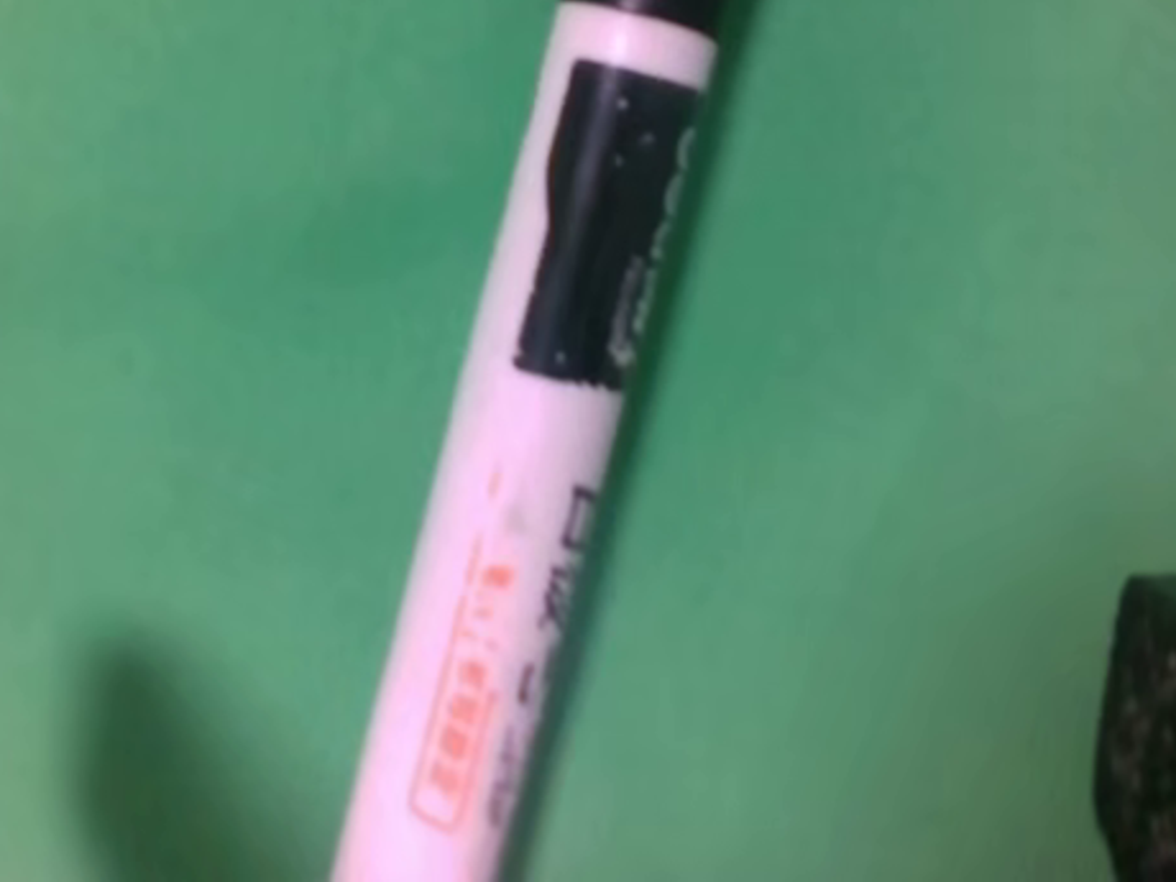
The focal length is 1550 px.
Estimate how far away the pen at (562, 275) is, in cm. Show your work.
True size: about 1.5 cm
Edge pixels: (495, 258), (650, 299)
Apparent size = sqrt((650 - 495)^2 + (299 - 258)^2) = 160 px
Distance from the camera = focal length * true size / apparent size = 1550 * 1.5 / 160 = 14.5 cm
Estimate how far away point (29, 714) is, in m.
0.153
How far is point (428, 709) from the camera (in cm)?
14.3
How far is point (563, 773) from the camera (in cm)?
15.4
